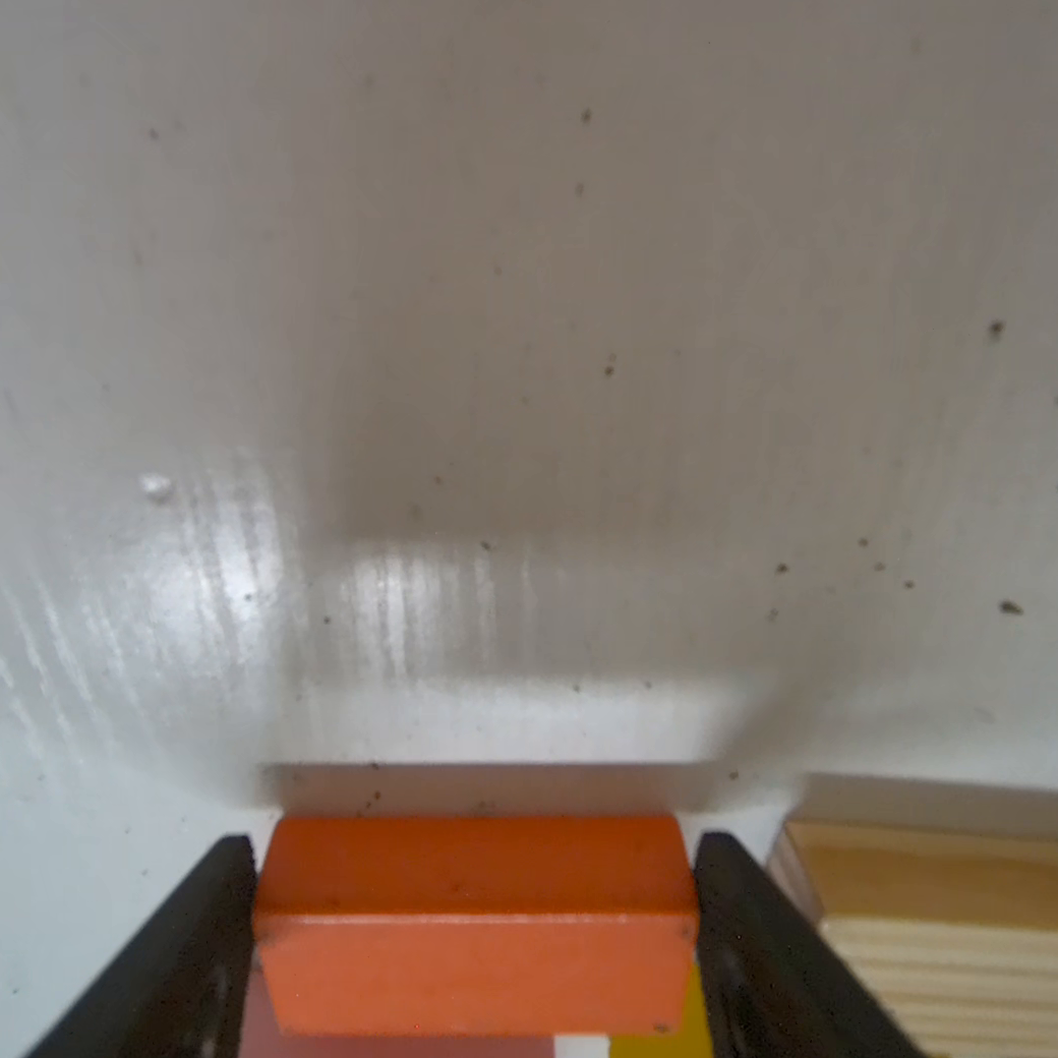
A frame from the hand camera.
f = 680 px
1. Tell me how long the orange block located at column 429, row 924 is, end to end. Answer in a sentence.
The estimate for the length of the orange block located at column 429, row 924 is 5.8 cm.
